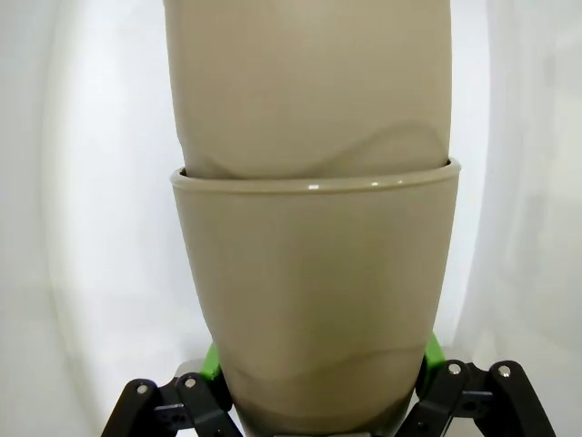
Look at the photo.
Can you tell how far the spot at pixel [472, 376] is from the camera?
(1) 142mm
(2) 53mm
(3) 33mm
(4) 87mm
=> 4
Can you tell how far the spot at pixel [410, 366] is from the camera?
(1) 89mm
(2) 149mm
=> 1
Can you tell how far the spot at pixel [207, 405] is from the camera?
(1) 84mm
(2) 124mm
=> 1
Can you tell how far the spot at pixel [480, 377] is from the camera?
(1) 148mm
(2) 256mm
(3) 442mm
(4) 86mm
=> 4
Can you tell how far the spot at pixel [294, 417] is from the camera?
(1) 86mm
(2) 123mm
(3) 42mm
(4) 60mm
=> 1
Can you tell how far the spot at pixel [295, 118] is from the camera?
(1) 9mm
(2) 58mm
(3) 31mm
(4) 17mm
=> 2
